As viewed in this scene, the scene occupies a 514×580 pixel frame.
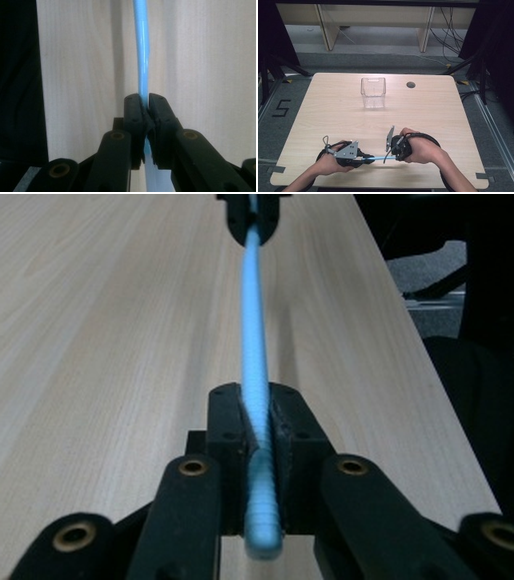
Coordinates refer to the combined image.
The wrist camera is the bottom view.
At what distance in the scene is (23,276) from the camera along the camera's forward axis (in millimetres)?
236

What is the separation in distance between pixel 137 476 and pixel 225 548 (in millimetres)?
46

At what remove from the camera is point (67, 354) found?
181mm

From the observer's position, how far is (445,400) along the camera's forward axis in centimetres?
15.8

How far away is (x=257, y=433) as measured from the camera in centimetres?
7.6

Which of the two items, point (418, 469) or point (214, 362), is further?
point (214, 362)

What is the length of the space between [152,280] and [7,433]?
13.0 centimetres

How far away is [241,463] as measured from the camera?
0.063 m

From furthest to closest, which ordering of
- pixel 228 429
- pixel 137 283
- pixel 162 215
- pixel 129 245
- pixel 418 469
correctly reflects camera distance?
pixel 162 215
pixel 129 245
pixel 137 283
pixel 418 469
pixel 228 429

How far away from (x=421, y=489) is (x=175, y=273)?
191mm

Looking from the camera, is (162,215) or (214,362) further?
(162,215)

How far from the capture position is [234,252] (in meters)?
0.250

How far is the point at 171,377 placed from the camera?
0.168 meters

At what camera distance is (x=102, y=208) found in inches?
12.26

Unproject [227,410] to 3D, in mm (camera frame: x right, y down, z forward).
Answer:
(-7, 5, 76)

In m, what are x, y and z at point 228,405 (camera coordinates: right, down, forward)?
(-0.007, 0.004, 0.078)

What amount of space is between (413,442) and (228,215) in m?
0.126
